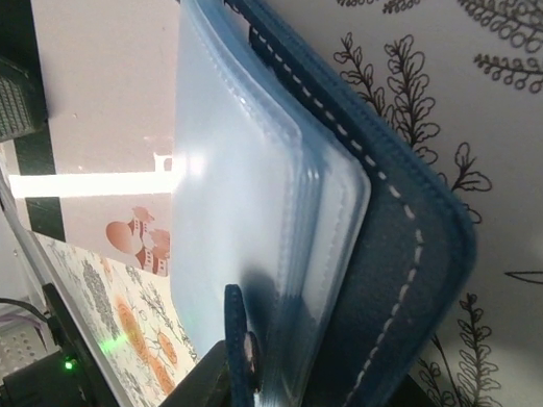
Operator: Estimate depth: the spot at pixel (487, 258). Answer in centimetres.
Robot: Depth: 6.4 cm.
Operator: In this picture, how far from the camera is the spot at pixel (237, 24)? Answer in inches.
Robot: Roughly 2.8 in.
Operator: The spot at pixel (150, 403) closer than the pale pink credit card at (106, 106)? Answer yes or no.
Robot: no
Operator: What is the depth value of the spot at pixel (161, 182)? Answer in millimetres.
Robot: Somewhere near 118 mm.
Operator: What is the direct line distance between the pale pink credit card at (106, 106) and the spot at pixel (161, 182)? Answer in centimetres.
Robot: Looks like 2.3 cm.
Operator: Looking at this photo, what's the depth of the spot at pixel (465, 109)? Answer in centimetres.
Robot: 5.9 cm or so.
